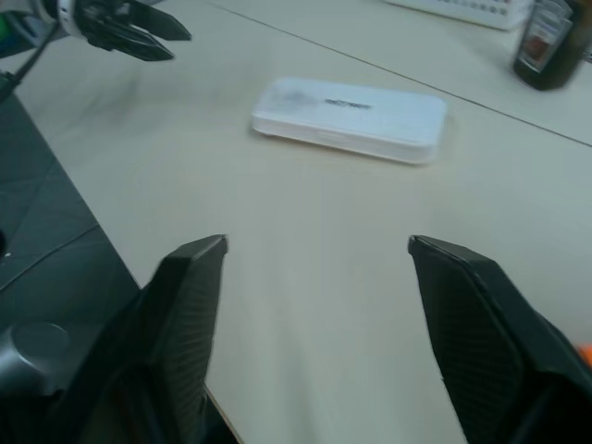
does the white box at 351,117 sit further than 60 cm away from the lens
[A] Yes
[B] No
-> [B]
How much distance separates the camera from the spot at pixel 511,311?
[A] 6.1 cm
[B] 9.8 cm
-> [A]
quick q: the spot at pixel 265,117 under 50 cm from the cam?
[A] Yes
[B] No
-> [A]
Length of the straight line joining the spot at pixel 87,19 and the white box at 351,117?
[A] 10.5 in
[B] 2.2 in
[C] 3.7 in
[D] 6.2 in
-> [A]
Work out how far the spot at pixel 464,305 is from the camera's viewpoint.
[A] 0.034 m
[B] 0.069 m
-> [B]
